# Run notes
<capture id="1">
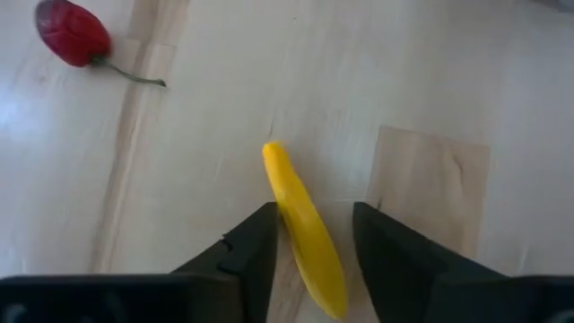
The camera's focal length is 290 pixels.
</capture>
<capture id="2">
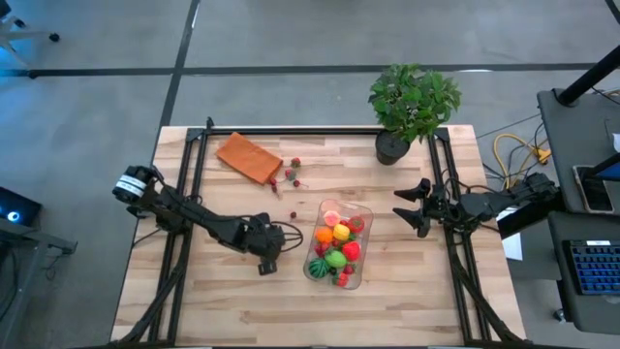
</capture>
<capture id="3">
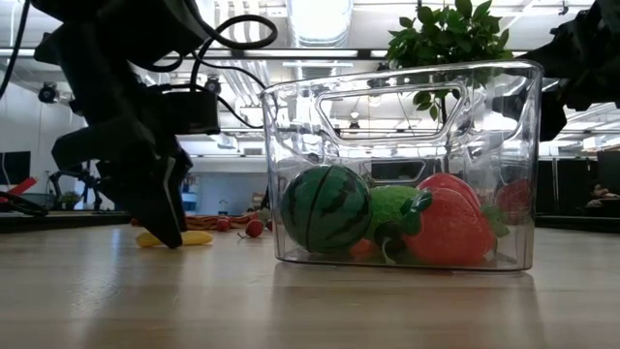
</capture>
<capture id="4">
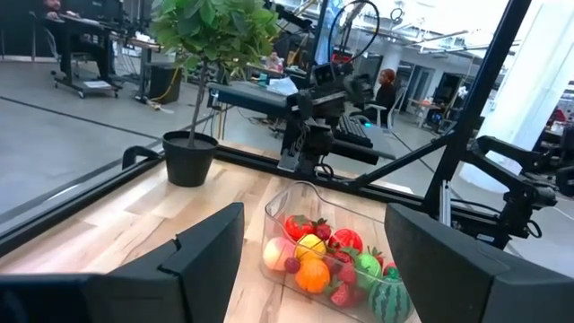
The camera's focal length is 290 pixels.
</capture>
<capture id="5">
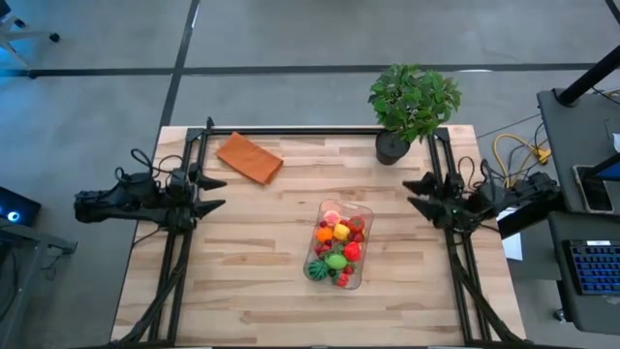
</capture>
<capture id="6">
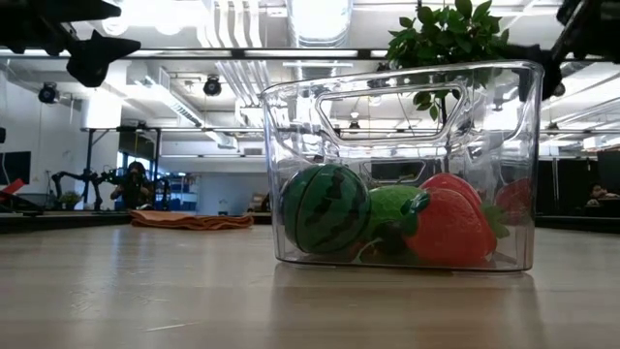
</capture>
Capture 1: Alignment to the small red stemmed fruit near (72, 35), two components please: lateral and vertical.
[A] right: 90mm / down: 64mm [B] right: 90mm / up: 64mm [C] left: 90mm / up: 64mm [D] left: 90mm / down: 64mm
[C]
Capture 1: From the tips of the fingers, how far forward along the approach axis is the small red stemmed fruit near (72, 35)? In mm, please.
19mm.
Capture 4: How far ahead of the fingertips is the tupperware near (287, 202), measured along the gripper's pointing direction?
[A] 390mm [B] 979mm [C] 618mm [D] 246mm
[A]
